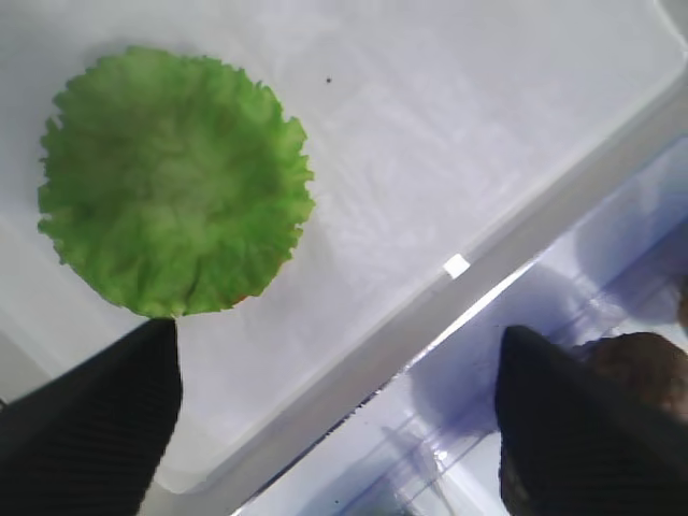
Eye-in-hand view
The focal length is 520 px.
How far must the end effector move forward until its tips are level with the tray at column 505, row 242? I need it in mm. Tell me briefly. Approximately 144 millimeters.
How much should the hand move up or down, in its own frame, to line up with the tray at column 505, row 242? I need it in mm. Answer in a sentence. Shift 31 millimeters down.
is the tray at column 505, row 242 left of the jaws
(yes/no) No
